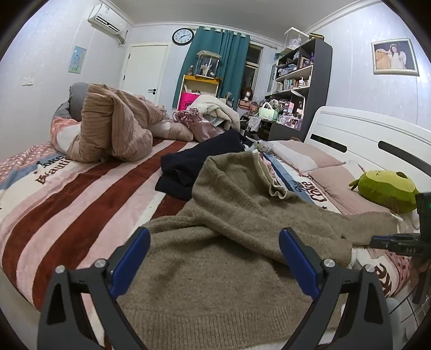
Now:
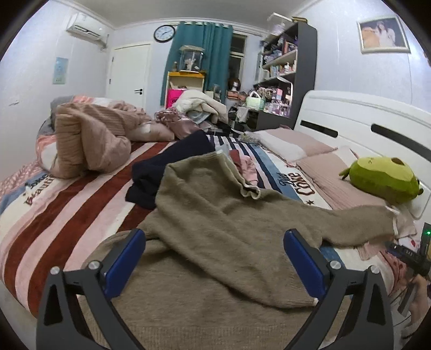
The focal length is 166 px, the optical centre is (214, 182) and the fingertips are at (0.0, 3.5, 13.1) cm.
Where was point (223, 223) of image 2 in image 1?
[261, 215]
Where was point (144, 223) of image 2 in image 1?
[188, 209]
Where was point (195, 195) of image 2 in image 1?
[236, 187]
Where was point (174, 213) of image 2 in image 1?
[216, 203]
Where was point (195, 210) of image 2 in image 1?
[235, 202]
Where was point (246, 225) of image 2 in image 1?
[277, 219]
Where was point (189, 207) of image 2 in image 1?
[228, 199]
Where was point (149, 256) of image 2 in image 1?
[196, 243]
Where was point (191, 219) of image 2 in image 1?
[232, 209]
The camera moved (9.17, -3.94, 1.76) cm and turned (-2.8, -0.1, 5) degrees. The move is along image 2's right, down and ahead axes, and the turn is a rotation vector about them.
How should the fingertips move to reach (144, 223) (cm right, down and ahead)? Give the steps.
In image 1: (188, 209)
Lens distortion: too large to triangulate
Depth: about 31.2 cm
Right of the camera: about -14.5 cm
Down from the camera: about 8.3 cm
From the fingertips = (right, down, depth) - fingertips = (-14.5, 8.3, 31.2) - (0.0, 3.5, 13.1) = (-14.5, 4.8, 18.1) cm
Is that point where the fingertips would close? no
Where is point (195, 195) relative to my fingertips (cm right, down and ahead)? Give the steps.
In image 1: (236, 187)
Lens distortion: small
With the camera's turn undone = (236, 187) rotated by (2.8, 0.1, -5) degrees = (236, 177)
Disparity in x = 236 - 195 = 41 px
Pixels from centre = 236 - 214 = 22 px
Depth = (focal length * move right - pixels from centre * move ahead) / disparity = (166 * 9.17 - 22 * 1.76) / 41 = (1522.22 - 38.72) / 41 = 1483.5 / 41 = 36.2 cm
Right of the camera: about -4.3 cm
Down from the camera: about 2.8 cm
From the fingertips = (right, down, depth) - fingertips = (-4.3, 2.8, 36.2) - (0.0, 3.5, 13.1) = (-4.3, -0.7, 23.1) cm
Is that point where the fingertips would close? no
